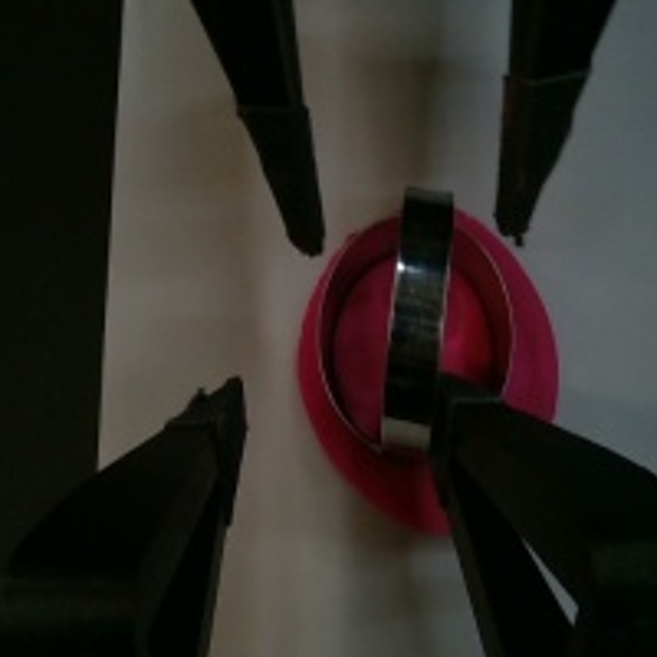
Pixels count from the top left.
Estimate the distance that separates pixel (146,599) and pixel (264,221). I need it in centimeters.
13.8 centimeters
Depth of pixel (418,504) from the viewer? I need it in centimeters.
16.4 centimeters
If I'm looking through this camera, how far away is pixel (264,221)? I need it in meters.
0.197 meters
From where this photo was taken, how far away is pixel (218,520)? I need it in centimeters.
11.9 centimeters
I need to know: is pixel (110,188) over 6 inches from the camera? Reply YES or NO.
YES
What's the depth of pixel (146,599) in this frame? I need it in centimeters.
7.3 centimeters
